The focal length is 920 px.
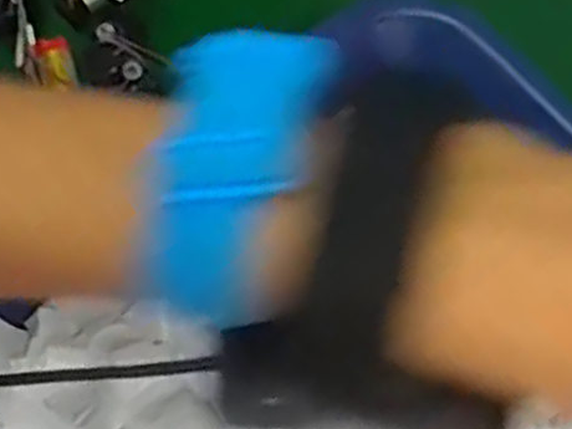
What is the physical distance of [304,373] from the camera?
21.9 centimetres

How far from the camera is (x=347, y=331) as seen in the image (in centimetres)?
21.8

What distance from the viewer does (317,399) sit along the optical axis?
0.22m

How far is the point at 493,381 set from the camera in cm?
16.5

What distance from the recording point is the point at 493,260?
159 millimetres

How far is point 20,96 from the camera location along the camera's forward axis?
192 mm

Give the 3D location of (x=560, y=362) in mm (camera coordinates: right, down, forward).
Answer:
(45, 25, 163)

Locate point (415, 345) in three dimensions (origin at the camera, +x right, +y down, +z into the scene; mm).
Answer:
(22, 22, 161)

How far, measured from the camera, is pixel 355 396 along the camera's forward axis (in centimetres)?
21.9

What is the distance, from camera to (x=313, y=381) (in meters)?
0.22

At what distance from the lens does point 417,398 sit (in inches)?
8.63
